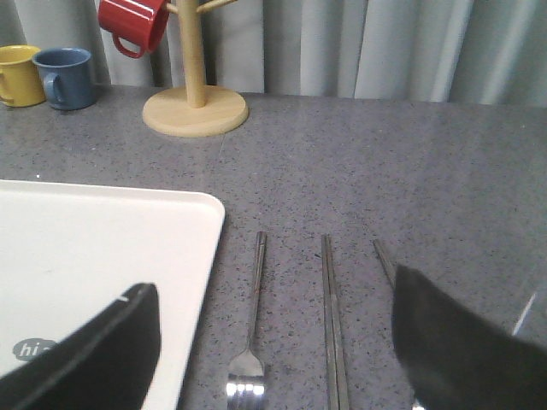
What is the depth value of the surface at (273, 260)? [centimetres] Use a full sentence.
The camera is separated from the surface at (273, 260) by 38.1 centimetres.
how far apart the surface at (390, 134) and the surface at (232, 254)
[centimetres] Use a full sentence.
The vector from the surface at (390, 134) to the surface at (232, 254) has a length of 30.5 centimetres.
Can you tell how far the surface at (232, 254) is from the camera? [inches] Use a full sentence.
The camera sees the surface at (232, 254) at a depth of 15.2 inches.
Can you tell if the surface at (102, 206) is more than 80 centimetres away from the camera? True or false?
False.
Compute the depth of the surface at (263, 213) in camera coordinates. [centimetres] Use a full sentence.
Relative to the camera, the surface at (263, 213) sits at a depth of 43.2 centimetres.
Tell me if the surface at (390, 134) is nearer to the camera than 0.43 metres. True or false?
False.
